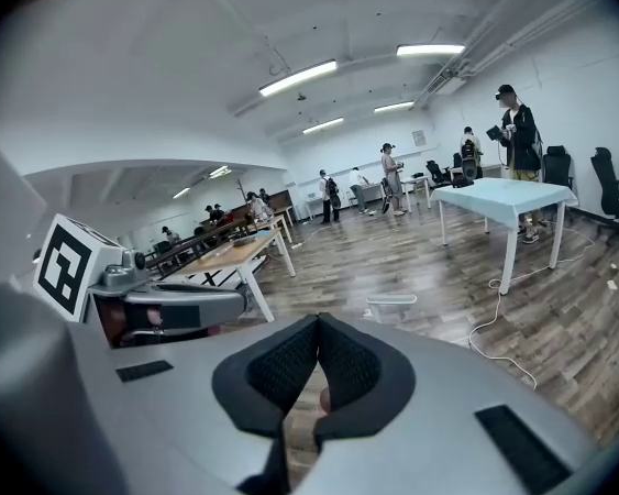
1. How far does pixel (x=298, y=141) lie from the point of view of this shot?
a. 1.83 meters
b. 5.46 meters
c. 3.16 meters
b
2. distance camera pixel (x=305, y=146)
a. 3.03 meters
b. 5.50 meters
b
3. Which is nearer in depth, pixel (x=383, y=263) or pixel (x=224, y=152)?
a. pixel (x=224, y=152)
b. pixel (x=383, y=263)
b
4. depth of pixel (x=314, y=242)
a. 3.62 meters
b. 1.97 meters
a
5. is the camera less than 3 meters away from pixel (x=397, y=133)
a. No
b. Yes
a
